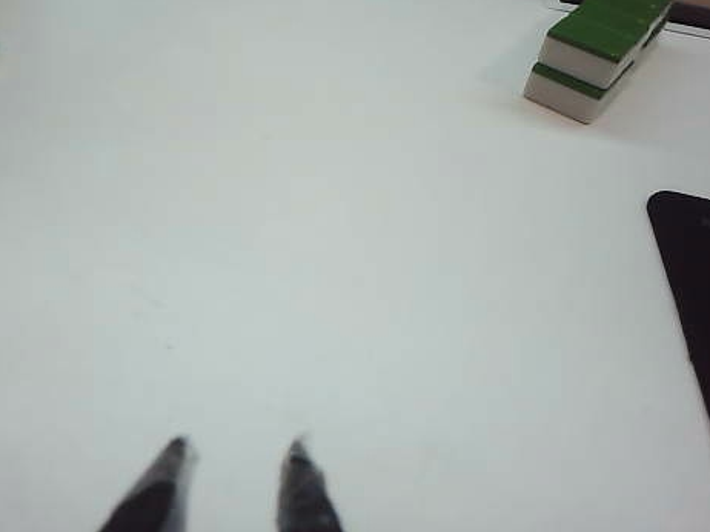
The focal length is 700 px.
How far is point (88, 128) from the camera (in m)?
0.341
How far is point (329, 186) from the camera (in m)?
0.334
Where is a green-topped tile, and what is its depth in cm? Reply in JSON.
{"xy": [583, 31], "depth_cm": 41.2}
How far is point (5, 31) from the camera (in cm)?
40.2
